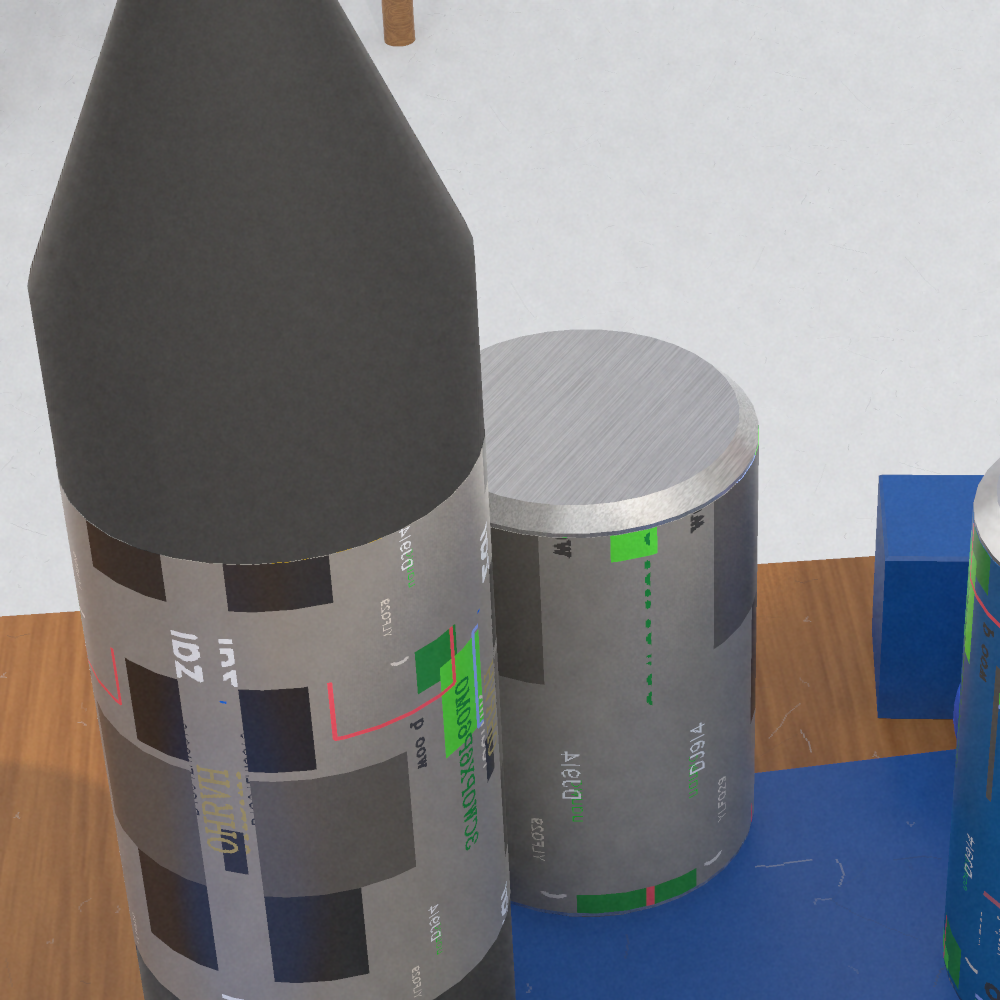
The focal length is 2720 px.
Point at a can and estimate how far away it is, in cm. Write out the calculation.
Location: (621, 615)
Edge pixels: (616, 331), (648, 908)
Size in pixels = √((648 - 616)² + (908 - 331)²) = 578 px
Physical size ≈ 12.5 cm
Distance = focal length · physical size / size in pixels = 2720 · 12.5 / 578 = 58.8 cm
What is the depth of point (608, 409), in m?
0.559
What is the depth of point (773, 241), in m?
2.119
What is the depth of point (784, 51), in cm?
239.3
